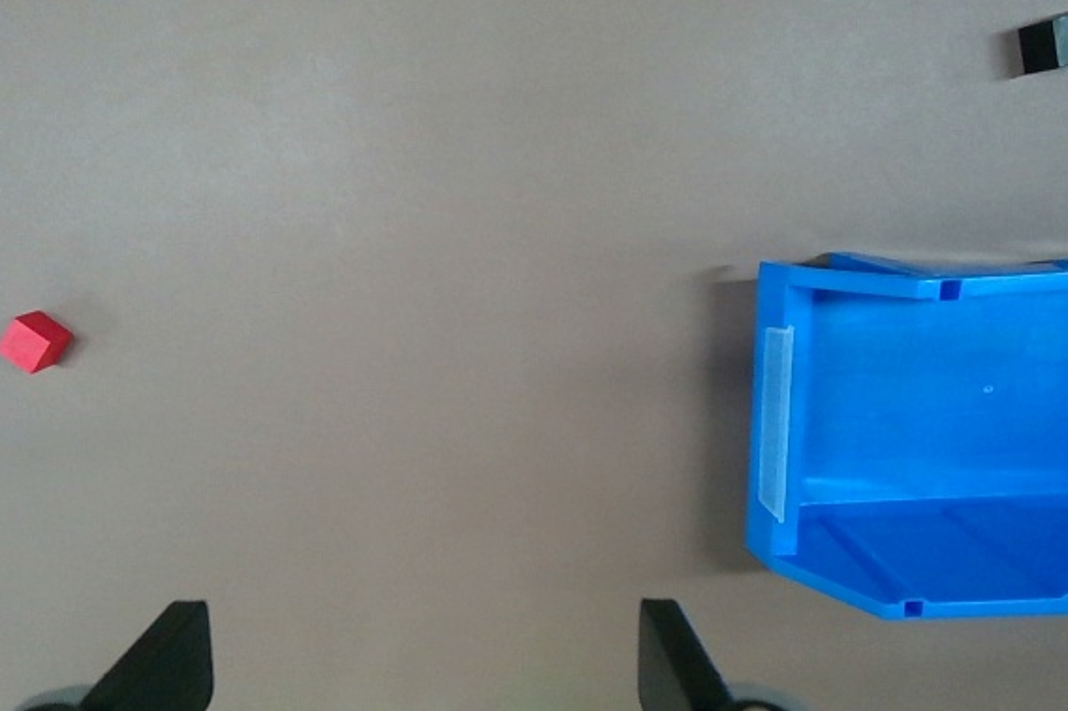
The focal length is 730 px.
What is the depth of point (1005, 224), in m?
0.572
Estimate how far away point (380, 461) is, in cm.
62.3
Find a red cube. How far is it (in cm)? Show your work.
Position in the image: (38, 343)
Opposite edges: (18, 368), (52, 316)
Size in the image = √((52 - 18)² + (368 - 316)²) = 62 px
Real size ≈ 5.0 cm
Depth = focal length × real size / size in the image = 730 × 5.0 / 62 = 58.9 cm
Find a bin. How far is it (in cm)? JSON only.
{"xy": [880, 281], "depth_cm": 46.4}
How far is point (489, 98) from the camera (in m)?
0.554
